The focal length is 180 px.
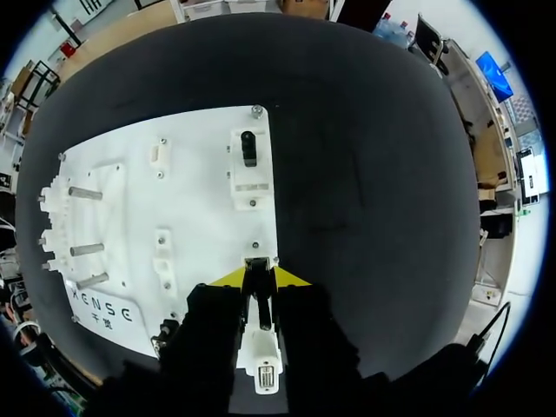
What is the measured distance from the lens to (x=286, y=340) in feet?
0.174

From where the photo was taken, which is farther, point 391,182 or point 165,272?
point 391,182

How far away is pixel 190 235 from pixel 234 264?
4.2 centimetres

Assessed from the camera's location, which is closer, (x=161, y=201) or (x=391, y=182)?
(x=161, y=201)

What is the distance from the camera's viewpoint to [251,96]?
15.7cm

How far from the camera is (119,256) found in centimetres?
12.3

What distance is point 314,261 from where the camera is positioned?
0.149 m

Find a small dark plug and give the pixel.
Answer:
(258, 296)

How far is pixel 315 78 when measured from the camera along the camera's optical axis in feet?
0.541

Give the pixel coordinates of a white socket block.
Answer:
[264, 360]

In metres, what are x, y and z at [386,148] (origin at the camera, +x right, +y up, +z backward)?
(0.128, 0.059, -0.164)

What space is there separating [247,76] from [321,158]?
117 mm

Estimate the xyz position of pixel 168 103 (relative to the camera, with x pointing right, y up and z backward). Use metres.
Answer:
(-0.104, 0.104, -0.151)

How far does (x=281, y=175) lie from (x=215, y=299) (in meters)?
0.111

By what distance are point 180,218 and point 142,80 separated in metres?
0.190

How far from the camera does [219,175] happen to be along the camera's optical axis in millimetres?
141

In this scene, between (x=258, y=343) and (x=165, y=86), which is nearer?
(x=258, y=343)

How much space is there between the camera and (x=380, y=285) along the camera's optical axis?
0.152 metres

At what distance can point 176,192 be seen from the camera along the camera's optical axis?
0.452ft
